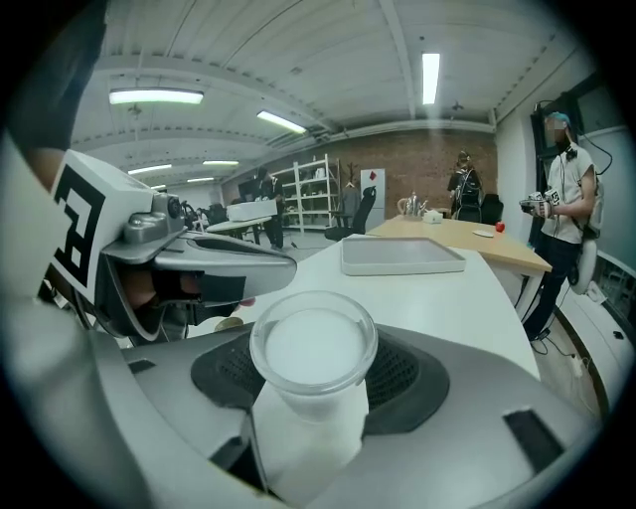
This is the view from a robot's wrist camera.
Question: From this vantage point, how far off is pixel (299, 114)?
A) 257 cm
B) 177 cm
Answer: A

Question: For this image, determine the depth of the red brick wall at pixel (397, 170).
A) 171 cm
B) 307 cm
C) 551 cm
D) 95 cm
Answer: B

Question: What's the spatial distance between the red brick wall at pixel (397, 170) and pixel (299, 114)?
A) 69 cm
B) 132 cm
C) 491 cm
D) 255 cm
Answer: D

